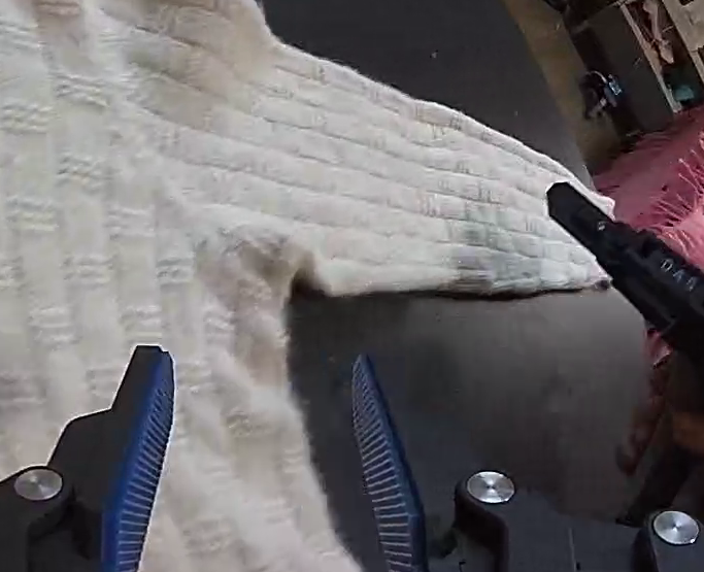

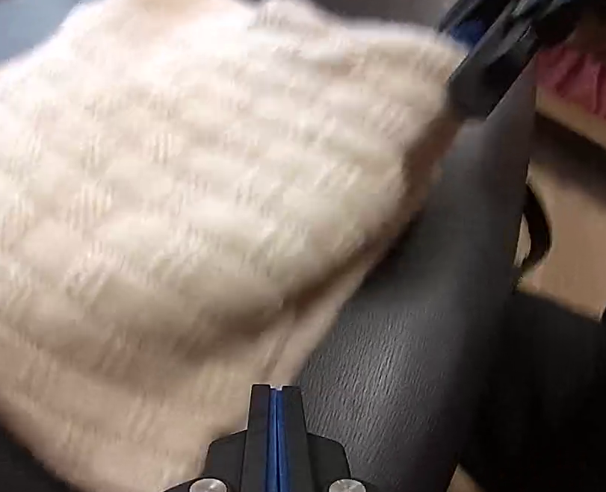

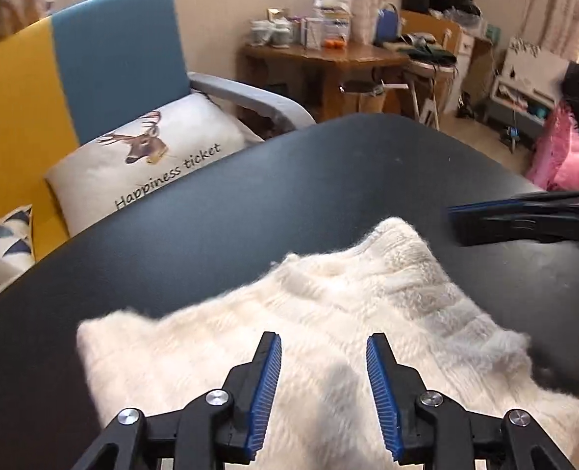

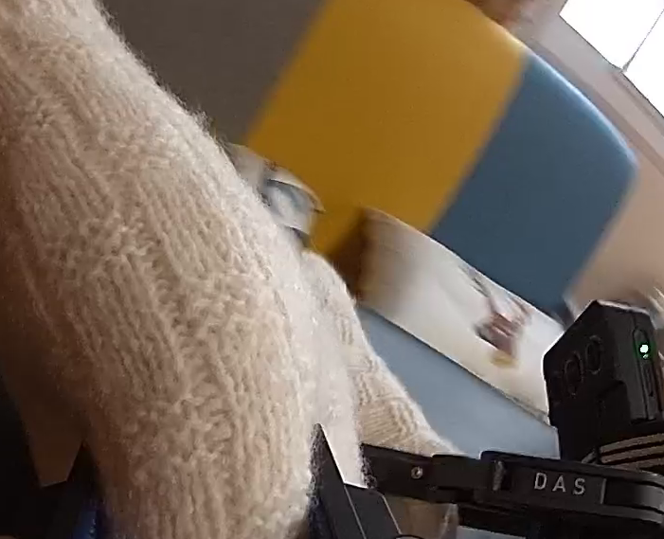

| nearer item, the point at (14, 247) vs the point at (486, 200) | The point at (14, 247). |
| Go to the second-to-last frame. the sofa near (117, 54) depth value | 62.7 cm. |
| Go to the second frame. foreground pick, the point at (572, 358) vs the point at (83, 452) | The point at (83, 452). |
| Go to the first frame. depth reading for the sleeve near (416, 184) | 35.7 cm. |
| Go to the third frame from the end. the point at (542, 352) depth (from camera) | 31.4 cm. |
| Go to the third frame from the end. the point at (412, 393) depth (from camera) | 20.9 cm. |
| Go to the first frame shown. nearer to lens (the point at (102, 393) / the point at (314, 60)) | The point at (102, 393). |
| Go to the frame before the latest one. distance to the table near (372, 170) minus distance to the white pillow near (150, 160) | -20.6 cm. |
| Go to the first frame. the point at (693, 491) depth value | 29.0 cm. |
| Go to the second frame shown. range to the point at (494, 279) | 24.9 cm. |
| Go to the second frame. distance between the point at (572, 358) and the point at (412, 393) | 17.9 cm. |
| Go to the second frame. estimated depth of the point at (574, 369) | 29.3 cm. |
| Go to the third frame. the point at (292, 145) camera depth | 47.0 cm. |
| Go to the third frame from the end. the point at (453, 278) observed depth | 24.5 cm. |
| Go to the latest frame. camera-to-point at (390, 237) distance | 104.0 cm. |
